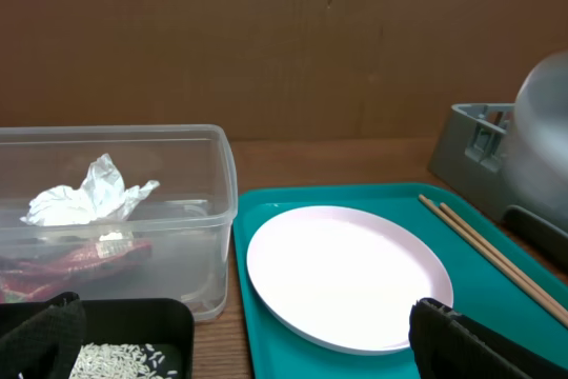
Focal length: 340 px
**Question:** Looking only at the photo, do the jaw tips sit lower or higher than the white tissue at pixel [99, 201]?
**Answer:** lower

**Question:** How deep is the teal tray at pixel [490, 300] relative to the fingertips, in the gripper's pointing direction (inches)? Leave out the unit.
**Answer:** 6.7

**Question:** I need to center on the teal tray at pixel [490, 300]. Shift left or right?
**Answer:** right

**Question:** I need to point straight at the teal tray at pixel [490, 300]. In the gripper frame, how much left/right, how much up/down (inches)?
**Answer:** 9.0 right and 6.4 down

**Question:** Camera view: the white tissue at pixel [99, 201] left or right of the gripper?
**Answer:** left

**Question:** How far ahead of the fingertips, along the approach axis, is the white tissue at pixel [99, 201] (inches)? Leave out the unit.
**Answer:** 9.2

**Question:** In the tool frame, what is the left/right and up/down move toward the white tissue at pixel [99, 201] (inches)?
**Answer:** 6.0 left and 3.5 down

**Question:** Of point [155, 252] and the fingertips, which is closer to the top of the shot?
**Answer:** point [155, 252]

